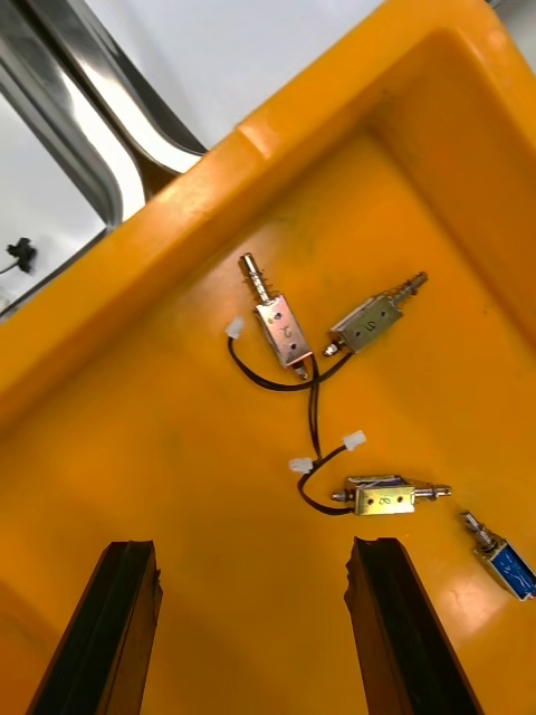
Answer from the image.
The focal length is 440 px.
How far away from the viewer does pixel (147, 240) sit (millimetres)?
134 millimetres.
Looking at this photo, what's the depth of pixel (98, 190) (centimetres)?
18.4 centimetres.
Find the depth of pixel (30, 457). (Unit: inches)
7.7 inches.
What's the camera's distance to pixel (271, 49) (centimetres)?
20.0 centimetres.
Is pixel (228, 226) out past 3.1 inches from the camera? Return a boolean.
True
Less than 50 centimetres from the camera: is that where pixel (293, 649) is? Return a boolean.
True
